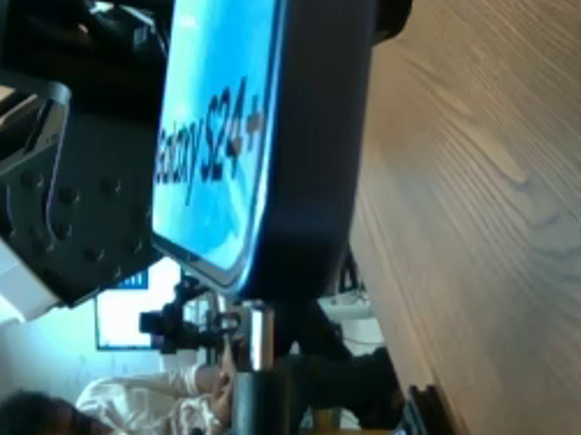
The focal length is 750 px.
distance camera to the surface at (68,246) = 0.283 m
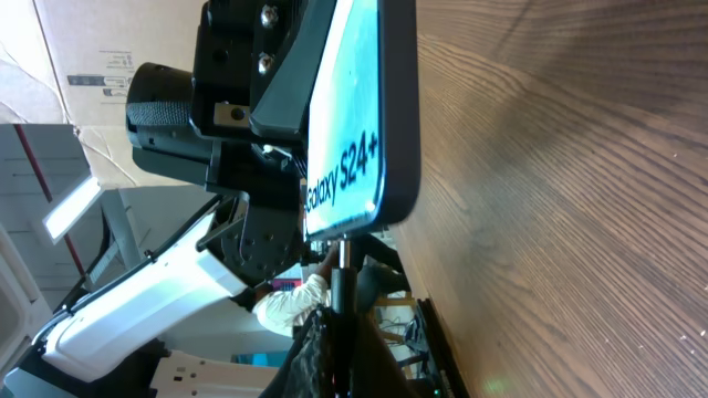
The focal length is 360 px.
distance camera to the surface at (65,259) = 2.754 m
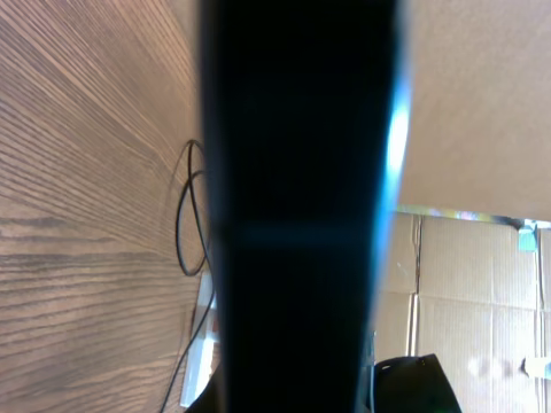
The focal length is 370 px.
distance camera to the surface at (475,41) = 0.404 m
